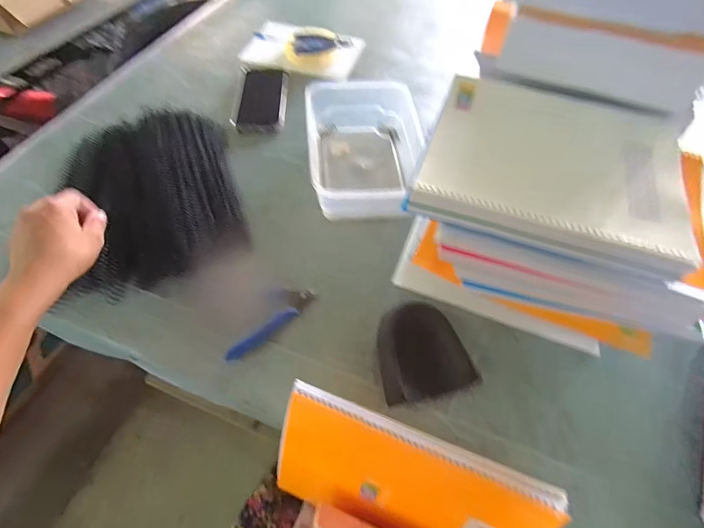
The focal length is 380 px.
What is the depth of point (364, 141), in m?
0.517
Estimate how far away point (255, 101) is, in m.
0.641
